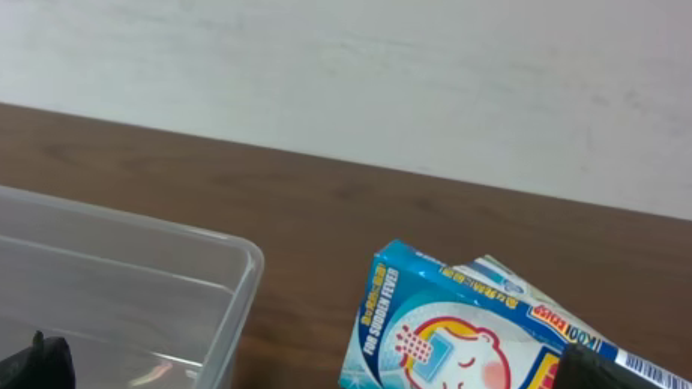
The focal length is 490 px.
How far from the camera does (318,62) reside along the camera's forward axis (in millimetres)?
563

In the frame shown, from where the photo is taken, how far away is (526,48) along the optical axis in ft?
1.785

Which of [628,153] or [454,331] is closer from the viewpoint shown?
[454,331]

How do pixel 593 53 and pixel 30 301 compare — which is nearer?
pixel 30 301

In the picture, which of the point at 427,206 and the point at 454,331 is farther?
the point at 427,206

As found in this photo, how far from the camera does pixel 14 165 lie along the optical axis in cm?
46.7

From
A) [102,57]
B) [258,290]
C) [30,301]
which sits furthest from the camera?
[102,57]

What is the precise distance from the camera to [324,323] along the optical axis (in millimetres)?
355

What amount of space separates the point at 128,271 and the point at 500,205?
44.0 centimetres

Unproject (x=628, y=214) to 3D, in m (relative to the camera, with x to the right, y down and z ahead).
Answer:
(0.350, 0.025, 0.629)

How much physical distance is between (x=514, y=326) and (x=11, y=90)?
2.197 feet

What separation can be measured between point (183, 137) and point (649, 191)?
0.576 m

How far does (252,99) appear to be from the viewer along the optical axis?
0.591 meters

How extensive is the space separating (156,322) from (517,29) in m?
0.461

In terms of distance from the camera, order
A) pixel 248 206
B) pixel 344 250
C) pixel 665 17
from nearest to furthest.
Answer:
pixel 344 250, pixel 248 206, pixel 665 17

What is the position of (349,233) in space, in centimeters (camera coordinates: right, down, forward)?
(0.2, 3.8, 47.3)

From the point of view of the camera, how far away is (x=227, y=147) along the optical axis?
1.962 ft

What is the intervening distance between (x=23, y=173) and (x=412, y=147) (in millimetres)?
427

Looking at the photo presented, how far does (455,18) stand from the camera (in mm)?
533

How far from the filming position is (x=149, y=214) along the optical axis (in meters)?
0.438

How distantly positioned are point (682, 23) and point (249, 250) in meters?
0.519

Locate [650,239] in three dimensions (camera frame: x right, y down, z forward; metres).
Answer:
(0.346, 0.052, 0.576)

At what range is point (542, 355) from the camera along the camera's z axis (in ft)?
0.759
